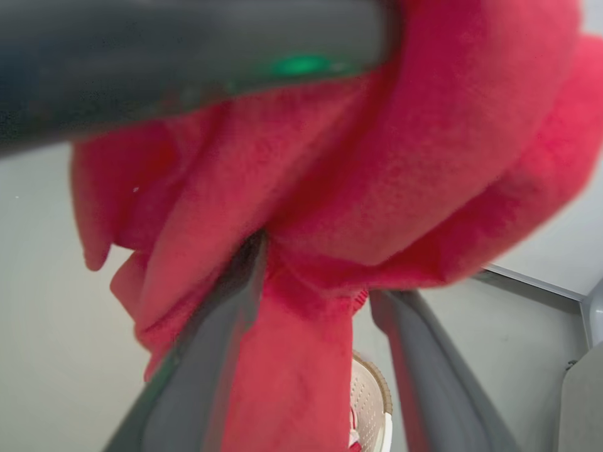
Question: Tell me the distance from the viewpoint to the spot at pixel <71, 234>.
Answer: 85.4 centimeters.

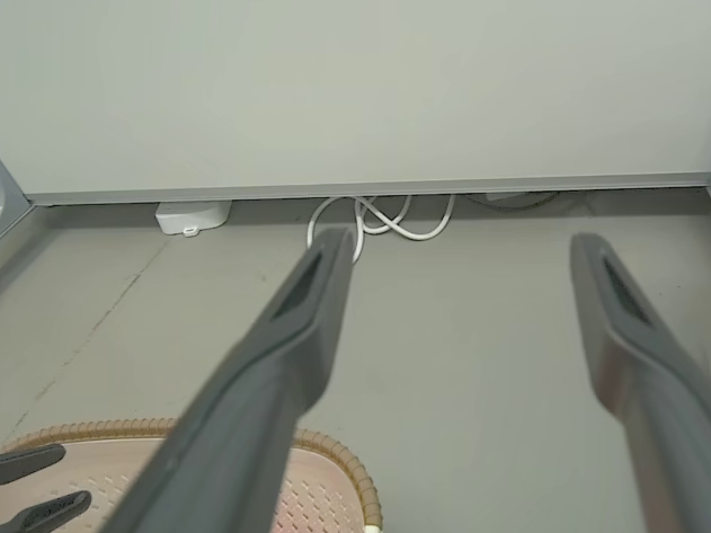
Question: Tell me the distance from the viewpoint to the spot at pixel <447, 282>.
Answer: 65.2 centimeters.

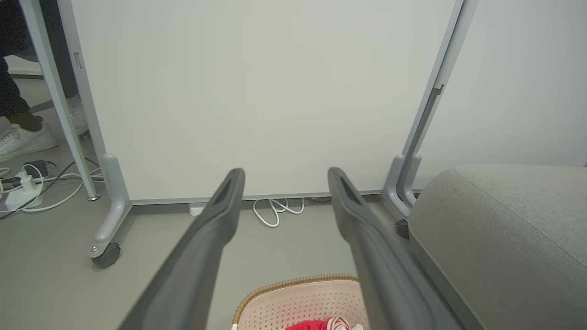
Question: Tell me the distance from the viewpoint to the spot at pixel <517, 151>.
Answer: 93.0 centimeters.

